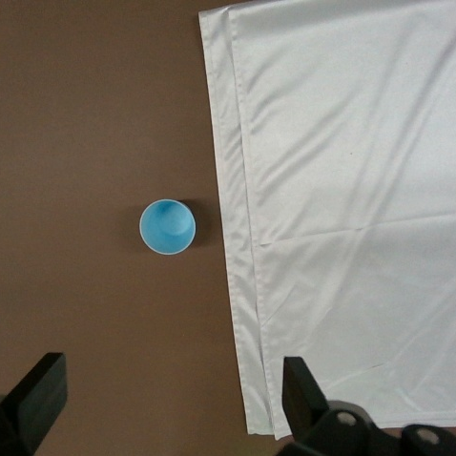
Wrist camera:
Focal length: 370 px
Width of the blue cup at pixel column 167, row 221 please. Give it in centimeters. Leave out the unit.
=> 8.4
